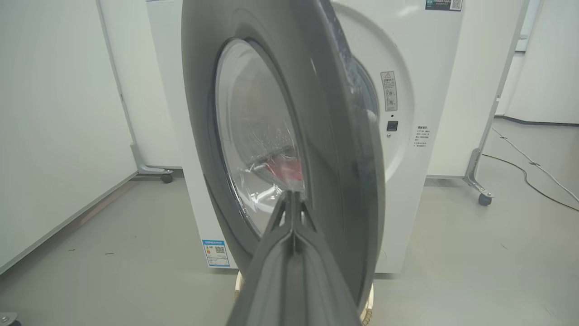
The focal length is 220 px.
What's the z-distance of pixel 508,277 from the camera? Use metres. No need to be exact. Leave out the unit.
0.64
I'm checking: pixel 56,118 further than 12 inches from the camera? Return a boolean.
true
